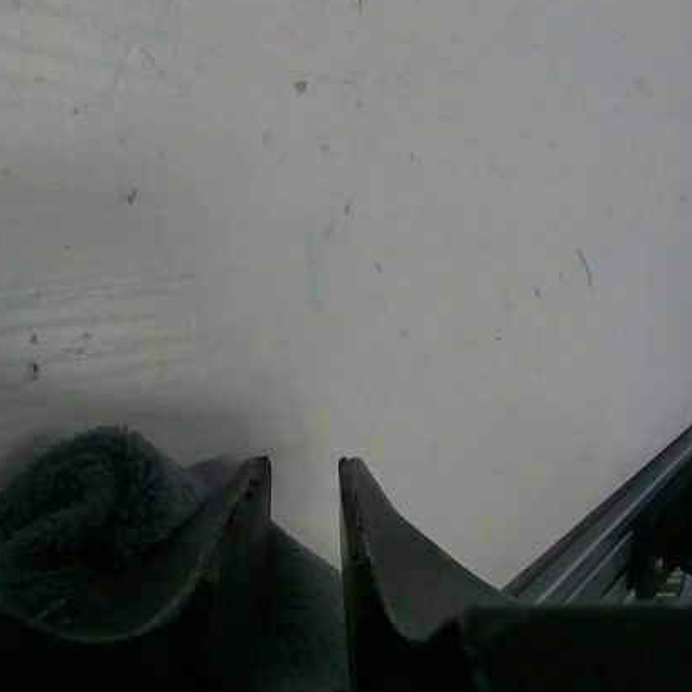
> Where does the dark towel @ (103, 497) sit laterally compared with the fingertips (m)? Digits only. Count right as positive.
-0.034
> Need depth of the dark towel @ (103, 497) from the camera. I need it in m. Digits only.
0.115
